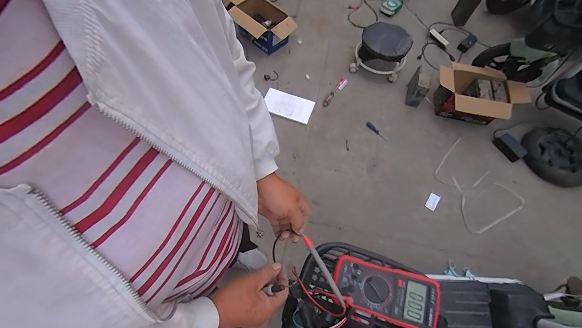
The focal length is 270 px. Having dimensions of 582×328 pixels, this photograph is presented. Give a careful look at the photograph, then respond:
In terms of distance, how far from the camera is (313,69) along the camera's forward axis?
71.14 inches

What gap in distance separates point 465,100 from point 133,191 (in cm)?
178.5

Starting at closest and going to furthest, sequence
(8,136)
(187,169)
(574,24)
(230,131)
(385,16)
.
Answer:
(8,136) → (187,169) → (230,131) → (574,24) → (385,16)

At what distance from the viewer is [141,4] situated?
180mm

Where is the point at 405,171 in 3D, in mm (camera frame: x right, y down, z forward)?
(640, 43, 1495)

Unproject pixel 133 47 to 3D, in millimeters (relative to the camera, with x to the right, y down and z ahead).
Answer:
(-104, -77, 176)

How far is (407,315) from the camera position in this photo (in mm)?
472

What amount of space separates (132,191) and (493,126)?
211.8cm

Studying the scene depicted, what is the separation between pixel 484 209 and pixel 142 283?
167.9 centimetres

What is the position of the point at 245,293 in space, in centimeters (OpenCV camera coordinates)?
(-6.2, 17.3, 36.0)

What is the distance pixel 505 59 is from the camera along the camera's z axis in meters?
1.705

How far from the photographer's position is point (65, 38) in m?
0.145

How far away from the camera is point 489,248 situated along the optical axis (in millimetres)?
1355

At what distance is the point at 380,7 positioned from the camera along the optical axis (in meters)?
2.154

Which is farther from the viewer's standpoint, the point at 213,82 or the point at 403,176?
the point at 403,176

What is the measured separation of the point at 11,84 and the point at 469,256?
166.5 cm

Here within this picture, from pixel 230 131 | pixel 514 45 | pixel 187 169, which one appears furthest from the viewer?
pixel 514 45

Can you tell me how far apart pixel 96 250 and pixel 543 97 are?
2.378m

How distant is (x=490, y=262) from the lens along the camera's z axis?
1.325 meters

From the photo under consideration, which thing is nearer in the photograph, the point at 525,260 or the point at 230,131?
the point at 230,131

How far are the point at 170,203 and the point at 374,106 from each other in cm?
162.6

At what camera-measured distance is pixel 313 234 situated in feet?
4.478

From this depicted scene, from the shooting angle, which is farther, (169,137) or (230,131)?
(230,131)
